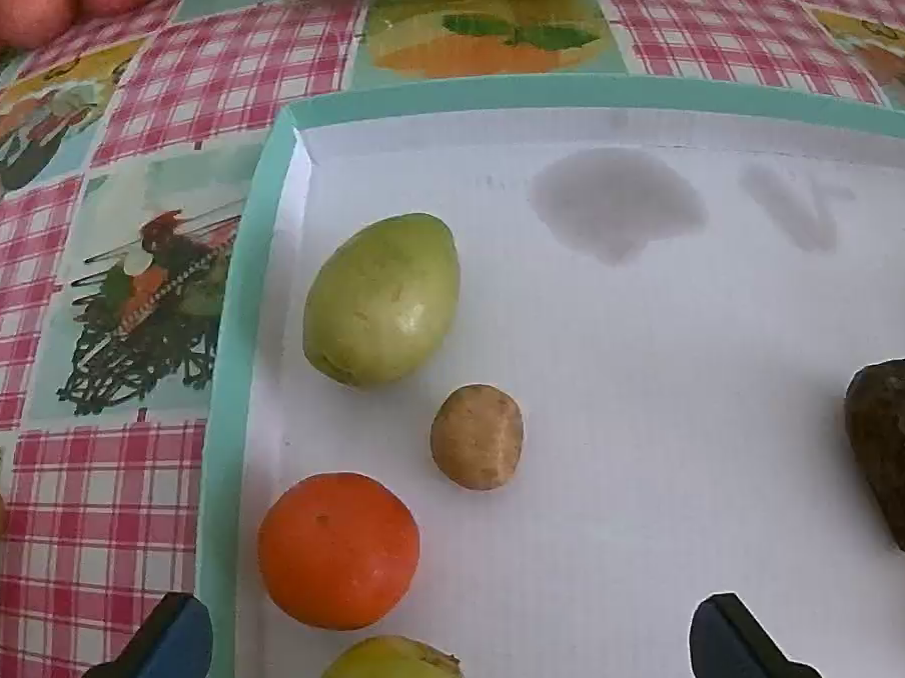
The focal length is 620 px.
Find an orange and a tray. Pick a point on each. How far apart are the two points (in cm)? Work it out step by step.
Orange: at (340, 543), depth ≈ 13.7 cm
Tray: at (686, 263), depth ≈ 18.3 cm
Gap across the image ≈ 12.9 cm
Depth gap = 18.3 − 13.7 = 4.6 cm
Total distance = √(gap across the image² + depth gap²) = √(12.9² + 4.6²) = 13.7 cm
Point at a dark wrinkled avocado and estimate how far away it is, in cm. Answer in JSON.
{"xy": [897, 403], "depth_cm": 13.3}
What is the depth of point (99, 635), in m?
0.166
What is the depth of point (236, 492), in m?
0.159
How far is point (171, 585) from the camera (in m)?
0.170
